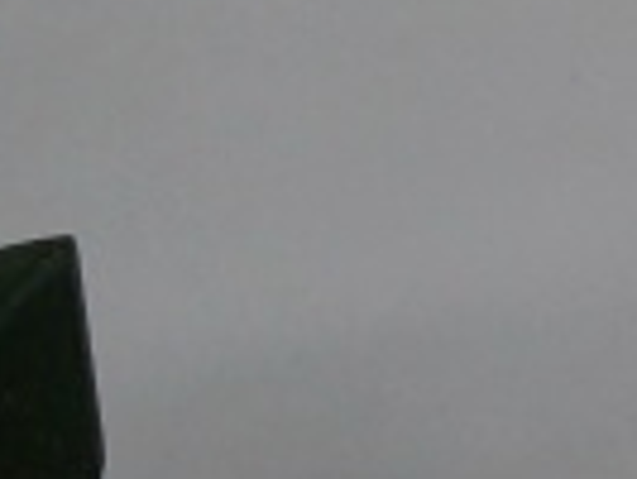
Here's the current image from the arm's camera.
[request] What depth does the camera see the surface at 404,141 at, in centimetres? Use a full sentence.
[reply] In camera coordinates, the surface at 404,141 has a depth of 23.2 cm.
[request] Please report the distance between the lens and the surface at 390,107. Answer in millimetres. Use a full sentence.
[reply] In this image, the depth of the surface at 390,107 is roughly 237 mm.
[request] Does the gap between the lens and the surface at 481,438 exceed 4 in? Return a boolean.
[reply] true
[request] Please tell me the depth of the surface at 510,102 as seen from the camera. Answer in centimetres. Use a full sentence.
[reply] The camera is separated from the surface at 510,102 by 24.0 cm.
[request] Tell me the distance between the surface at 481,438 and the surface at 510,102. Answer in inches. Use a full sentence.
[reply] Measured in 3D, the distance from the surface at 481,438 to the surface at 510,102 is 3.4 in.
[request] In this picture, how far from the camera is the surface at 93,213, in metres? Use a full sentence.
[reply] The z-distance from the camera to the surface at 93,213 is 0.215 m.
